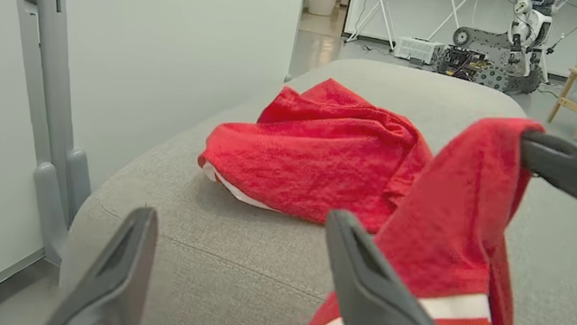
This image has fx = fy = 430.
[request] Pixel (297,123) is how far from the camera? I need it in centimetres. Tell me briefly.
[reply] In camera coordinates, pixel (297,123) has a depth of 42.4 centimetres.
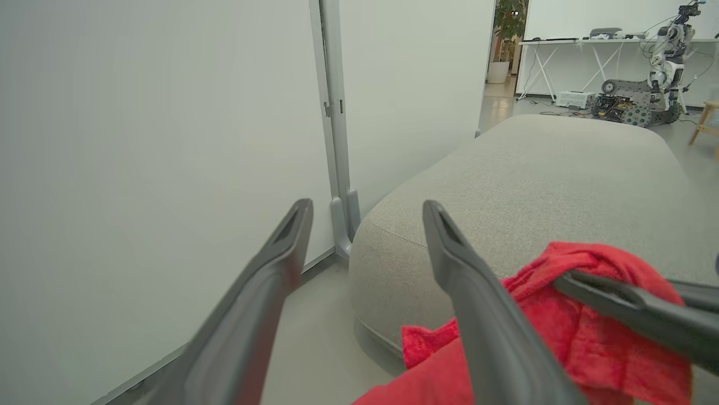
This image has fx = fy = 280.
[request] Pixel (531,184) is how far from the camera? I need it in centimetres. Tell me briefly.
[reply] In camera coordinates, pixel (531,184) has a depth of 51.2 centimetres.
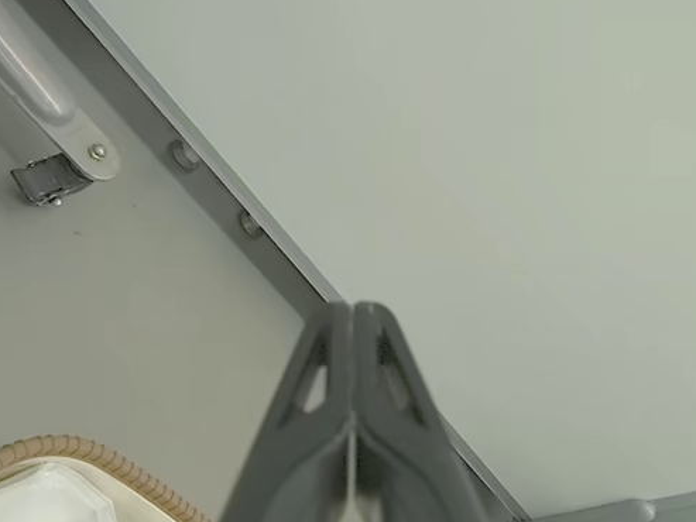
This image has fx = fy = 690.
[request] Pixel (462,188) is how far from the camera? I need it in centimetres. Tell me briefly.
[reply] In camera coordinates, pixel (462,188) has a depth of 64.9 centimetres.
